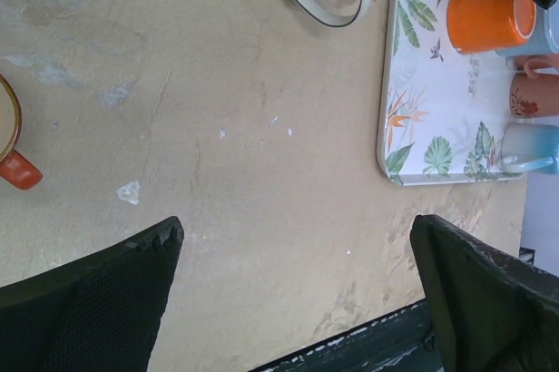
> How far do I shift left or right to line up with the handle @ (x=15, y=170)? (in inches)
5.9 inches left
> How far off is the leaf-print tray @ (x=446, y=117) from the hand's fingertips? (in inches)
17.5 inches
> How far should I advance the hand so its fingertips are level with the handle @ (x=15, y=170)? (in inches)
1.8 inches
